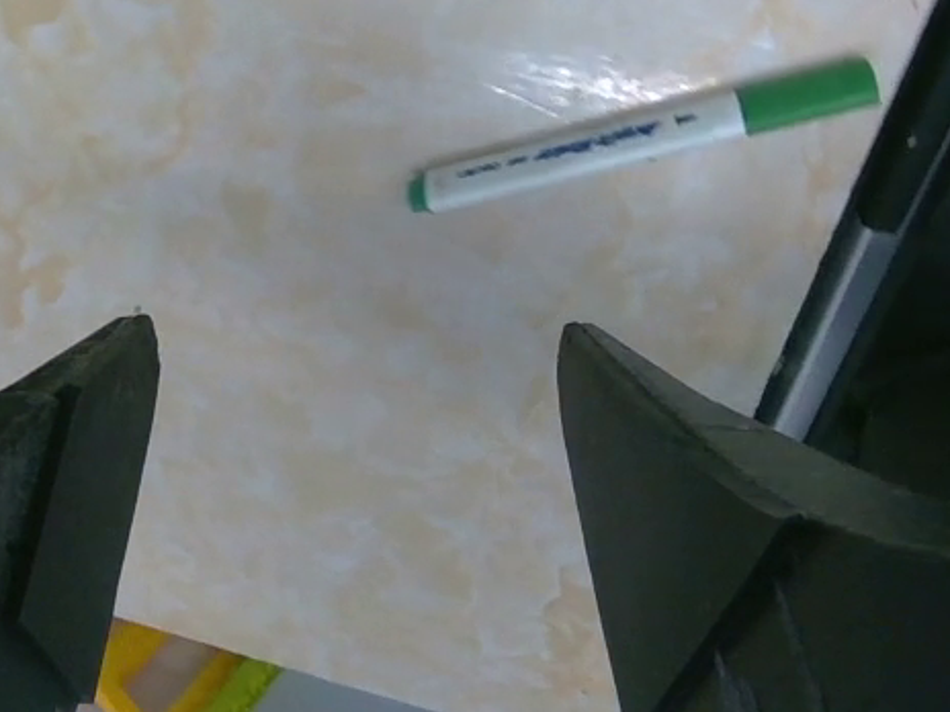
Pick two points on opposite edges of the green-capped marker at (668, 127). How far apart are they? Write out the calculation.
Actual span ≈ 12.3 cm
Edges: (405, 192), (875, 77)
Span in pixels = √((875 − 405)² + (192 − 77)²) = 484 px
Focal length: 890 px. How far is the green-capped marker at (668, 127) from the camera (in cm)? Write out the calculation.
Depth = focal length × actual span / span in pixels = 890 × 12.3 / 484 = 22.6 cm
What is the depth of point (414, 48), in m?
0.244
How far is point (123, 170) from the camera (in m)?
0.294
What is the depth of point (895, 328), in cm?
24.4
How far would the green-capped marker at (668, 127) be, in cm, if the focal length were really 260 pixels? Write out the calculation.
Depth = focal length × actual span / span in pixels = 260 × 12.3 / 484 = 6.6 cm
